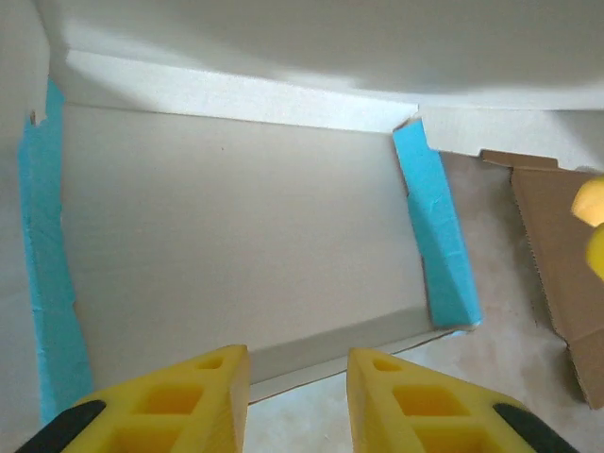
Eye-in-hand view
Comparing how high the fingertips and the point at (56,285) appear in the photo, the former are lower.
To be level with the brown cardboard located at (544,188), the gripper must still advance 25.7 centimeters.
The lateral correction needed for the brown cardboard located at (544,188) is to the right.
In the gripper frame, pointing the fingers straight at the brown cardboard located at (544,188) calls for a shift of 22.8 centimeters to the right and 4.4 centimeters down.
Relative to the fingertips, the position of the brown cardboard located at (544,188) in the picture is higher.
